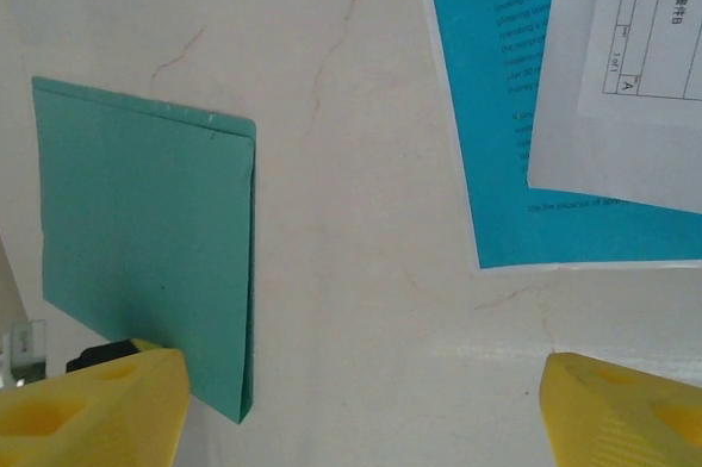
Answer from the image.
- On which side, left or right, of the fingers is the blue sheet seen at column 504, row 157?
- right
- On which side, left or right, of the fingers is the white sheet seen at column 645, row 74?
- right
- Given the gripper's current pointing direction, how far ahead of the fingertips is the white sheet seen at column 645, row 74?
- about 12.4 centimeters
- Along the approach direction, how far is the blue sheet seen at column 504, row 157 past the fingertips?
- about 14.6 centimeters
